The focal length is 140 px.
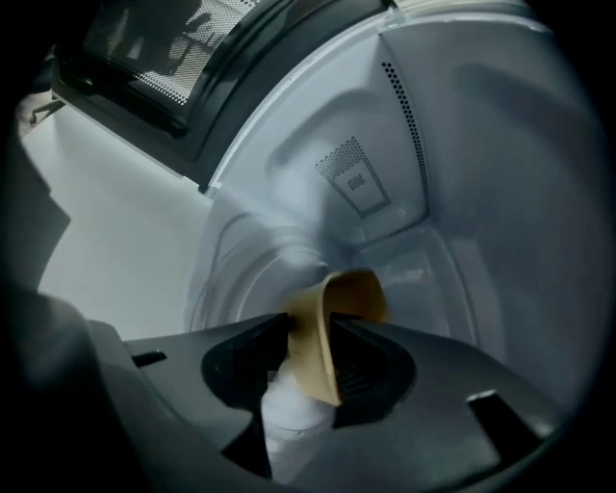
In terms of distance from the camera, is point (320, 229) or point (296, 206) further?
point (320, 229)

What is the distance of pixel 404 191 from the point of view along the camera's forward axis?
178 millimetres

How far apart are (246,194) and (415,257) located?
29.2cm

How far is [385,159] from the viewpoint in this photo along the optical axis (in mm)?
137

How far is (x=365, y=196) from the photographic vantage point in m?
0.212

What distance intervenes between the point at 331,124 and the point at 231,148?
0.301ft

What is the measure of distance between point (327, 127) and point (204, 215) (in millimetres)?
152

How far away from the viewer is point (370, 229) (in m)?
0.282

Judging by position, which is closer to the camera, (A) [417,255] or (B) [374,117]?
(B) [374,117]

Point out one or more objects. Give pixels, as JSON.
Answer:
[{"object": "tan container", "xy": [337, 309]}]

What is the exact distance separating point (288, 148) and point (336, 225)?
0.525 ft

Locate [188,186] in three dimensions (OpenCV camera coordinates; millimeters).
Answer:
(-136, -65, 129)

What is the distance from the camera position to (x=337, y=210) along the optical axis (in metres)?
0.227

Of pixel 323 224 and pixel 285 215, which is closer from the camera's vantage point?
pixel 285 215

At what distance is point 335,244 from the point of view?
0.266 meters

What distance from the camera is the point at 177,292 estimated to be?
0.103 metres

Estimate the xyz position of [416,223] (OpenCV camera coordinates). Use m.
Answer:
(0.195, -0.036, 0.228)

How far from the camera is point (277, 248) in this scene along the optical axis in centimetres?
16.1
